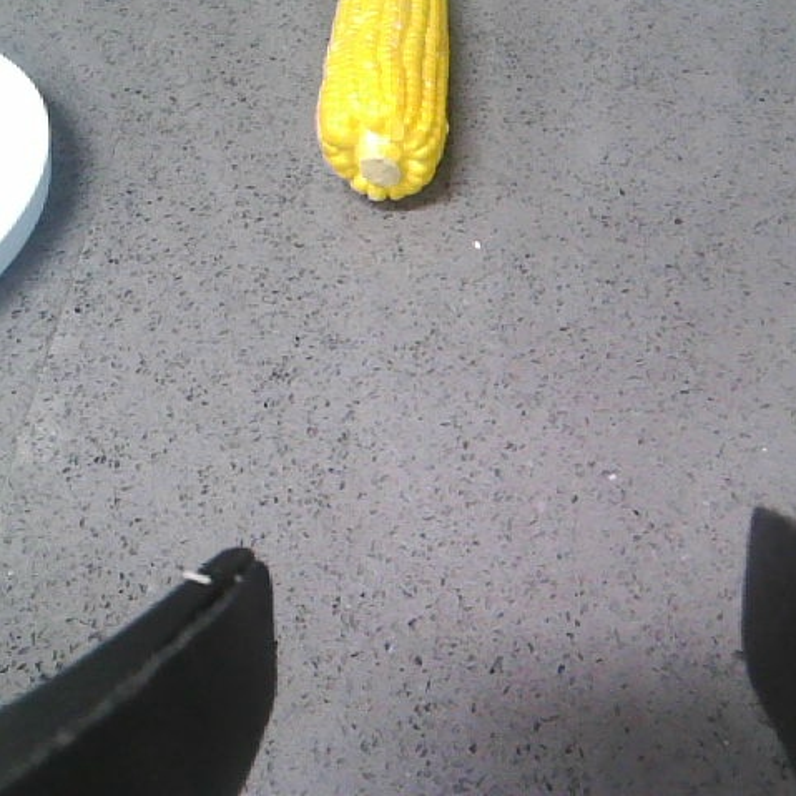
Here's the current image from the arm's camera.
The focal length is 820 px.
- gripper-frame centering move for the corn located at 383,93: 4.8 cm left, 6.2 cm up.
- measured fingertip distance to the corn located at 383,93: 23.9 cm.
